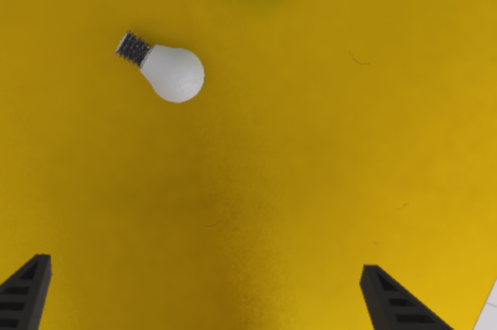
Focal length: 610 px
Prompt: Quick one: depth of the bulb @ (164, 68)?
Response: 23.0 cm

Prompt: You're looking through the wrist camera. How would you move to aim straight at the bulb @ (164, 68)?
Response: 1.3 cm left, 0.9 cm up

